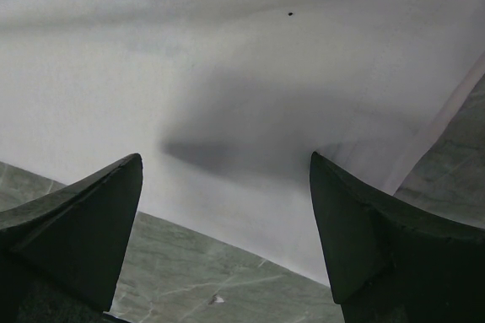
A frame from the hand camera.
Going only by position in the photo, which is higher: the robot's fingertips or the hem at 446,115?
the hem at 446,115
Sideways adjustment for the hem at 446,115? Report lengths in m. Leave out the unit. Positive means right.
+0.087
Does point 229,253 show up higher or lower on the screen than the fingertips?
lower
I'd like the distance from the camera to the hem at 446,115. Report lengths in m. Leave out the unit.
0.127
